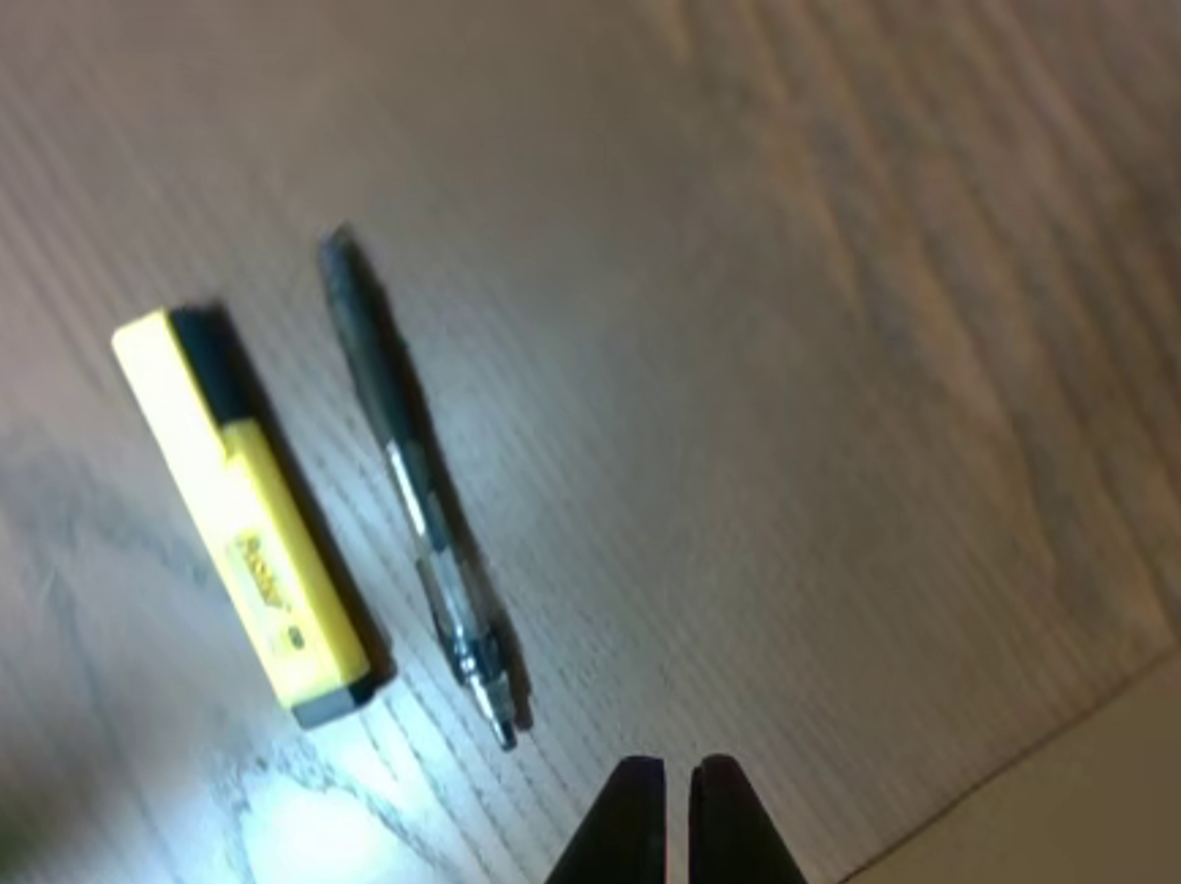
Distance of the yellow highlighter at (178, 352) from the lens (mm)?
224 millimeters
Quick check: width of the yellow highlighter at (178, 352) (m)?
0.025 meters
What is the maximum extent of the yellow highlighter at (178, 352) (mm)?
115 millimeters
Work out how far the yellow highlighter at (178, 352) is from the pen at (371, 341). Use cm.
4.9 centimeters
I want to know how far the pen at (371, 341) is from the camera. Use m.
0.226 meters
